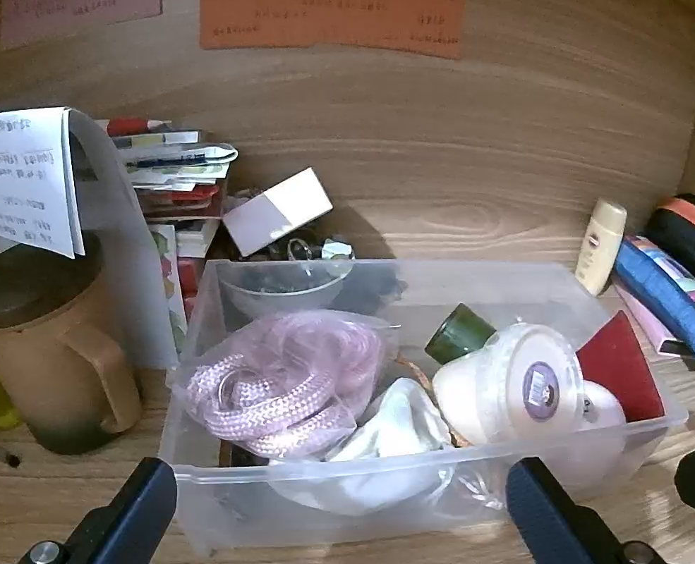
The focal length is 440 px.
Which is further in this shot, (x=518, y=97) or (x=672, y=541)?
(x=518, y=97)

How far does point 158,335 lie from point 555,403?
263 millimetres

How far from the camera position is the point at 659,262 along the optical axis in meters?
0.376

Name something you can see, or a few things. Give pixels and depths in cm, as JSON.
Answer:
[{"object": "purple label", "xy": [542, 390], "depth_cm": 20.0}, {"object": "brown lidded mug", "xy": [52, 353], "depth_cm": 19.2}, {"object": "blue pouch", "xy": [686, 304], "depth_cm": 32.7}, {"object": "green bottle", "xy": [457, 332], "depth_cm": 28.6}, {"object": "white box", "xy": [278, 212], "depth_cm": 31.2}, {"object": "cream bottle", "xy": [598, 247], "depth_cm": 39.7}]

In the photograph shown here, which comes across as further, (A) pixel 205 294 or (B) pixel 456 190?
(B) pixel 456 190

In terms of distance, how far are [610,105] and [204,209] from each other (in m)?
0.419

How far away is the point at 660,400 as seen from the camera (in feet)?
0.648

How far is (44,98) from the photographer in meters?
0.285

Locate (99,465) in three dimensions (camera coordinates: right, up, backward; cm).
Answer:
(-16.4, -11.5, -23.2)

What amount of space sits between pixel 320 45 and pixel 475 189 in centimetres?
20.3

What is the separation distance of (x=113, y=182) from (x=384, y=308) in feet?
0.690

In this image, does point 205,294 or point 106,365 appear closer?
point 106,365

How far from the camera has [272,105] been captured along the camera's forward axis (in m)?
0.343

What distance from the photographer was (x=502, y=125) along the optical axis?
1.264 ft

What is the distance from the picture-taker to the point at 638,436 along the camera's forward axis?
0.183 m

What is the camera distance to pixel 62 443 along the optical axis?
22.6cm

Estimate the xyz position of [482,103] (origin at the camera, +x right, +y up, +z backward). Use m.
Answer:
(0.125, 0.171, -0.371)

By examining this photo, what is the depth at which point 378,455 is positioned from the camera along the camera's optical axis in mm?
173
